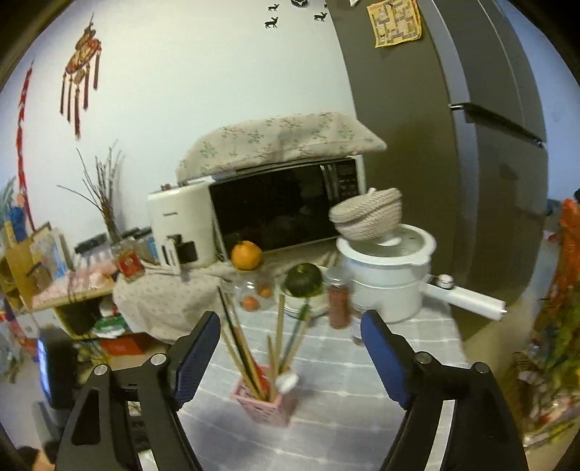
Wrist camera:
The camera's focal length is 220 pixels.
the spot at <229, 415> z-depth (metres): 0.330
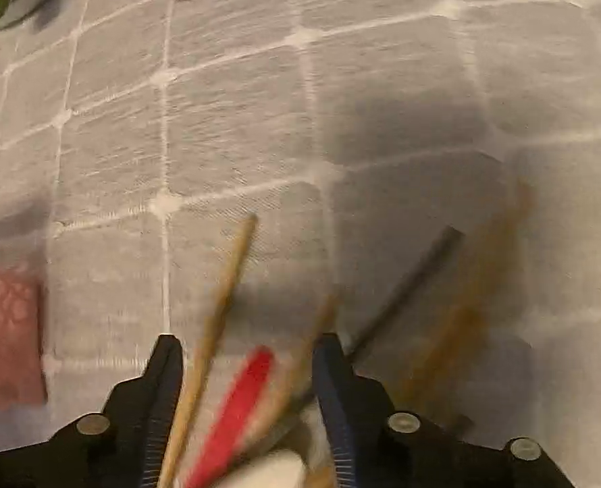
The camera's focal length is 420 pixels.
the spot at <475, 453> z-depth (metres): 0.075
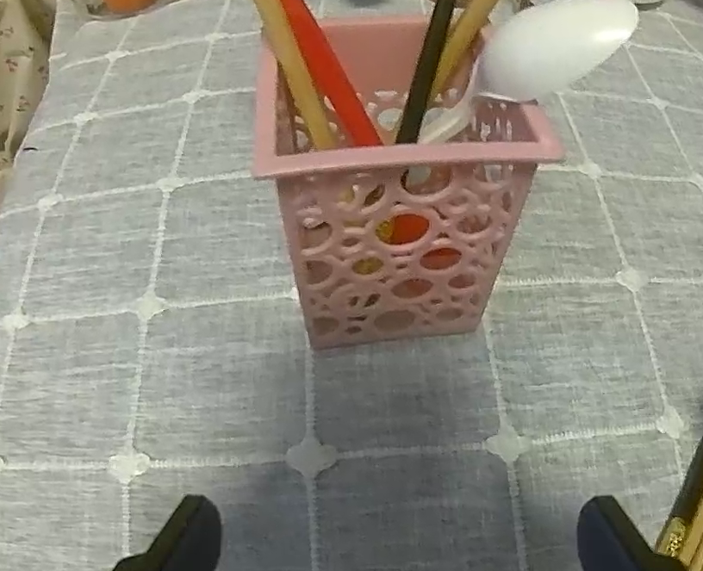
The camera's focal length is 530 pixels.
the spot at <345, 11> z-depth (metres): 0.341
